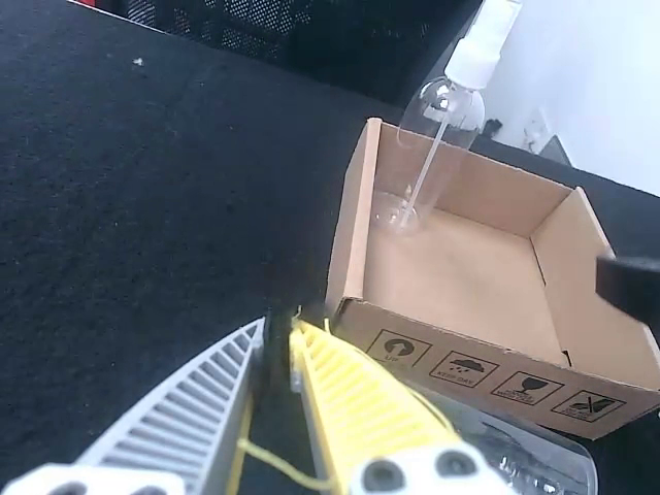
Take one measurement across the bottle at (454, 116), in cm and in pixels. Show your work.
Physical size ≈ 4.1 cm
Edges: (415, 94), (479, 130)
Size in pixels = √((479 - 415)² + (130 - 94)²) = 73 px
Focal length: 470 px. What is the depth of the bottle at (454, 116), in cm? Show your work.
Distance from the camera = focal length × physical size / size in pixels = 470 × 4.1 / 73 = 26.4 cm
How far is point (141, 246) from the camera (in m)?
0.25
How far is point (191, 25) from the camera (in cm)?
61.7
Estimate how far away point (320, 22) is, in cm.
59.0
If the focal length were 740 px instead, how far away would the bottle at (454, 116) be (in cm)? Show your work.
Distance from the camera = focal length × physical size / size in pixels = 740 × 4.1 / 73 = 41.6 cm
